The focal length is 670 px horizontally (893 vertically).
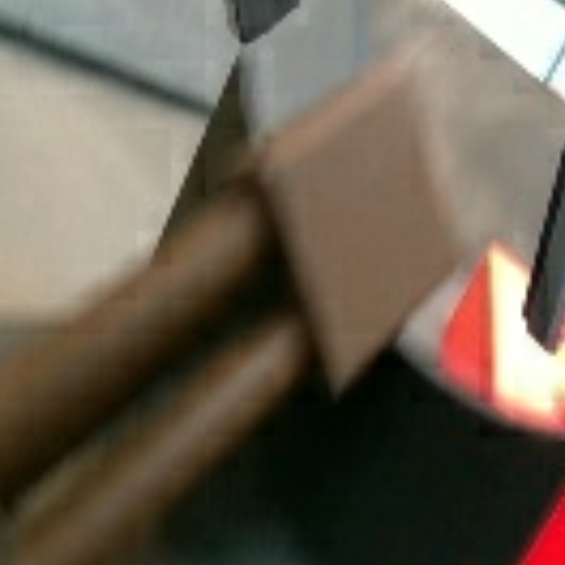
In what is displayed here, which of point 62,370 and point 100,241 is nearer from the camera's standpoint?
point 62,370

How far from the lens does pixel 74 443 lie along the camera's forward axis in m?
0.116

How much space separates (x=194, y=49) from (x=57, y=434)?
34.7 cm

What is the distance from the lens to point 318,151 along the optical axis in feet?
0.430

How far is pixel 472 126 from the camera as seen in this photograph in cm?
58.9

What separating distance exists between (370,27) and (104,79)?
346 millimetres

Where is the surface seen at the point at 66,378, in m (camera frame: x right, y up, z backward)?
(-0.035, -0.012, -0.113)

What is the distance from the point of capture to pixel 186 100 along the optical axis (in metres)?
0.426

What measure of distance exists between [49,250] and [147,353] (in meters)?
0.115

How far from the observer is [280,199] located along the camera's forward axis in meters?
0.128

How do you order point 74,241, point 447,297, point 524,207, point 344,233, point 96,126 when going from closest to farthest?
point 344,233 → point 74,241 → point 96,126 → point 447,297 → point 524,207

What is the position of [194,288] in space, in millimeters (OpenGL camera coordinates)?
(-15, -1, -123)

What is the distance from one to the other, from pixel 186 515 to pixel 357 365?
0.052 meters

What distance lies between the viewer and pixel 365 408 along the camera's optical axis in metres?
0.163

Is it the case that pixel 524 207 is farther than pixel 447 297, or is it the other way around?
pixel 524 207

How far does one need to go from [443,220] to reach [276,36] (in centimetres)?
39.6

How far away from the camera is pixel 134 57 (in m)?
0.389

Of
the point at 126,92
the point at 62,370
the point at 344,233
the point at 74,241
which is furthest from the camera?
the point at 126,92

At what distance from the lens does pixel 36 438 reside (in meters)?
0.111

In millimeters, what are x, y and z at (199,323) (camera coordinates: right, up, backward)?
(-15, -5, -125)

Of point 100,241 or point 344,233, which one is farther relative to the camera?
point 100,241

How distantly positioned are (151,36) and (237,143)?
24.0 cm

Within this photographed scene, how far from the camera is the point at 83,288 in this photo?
0.715ft
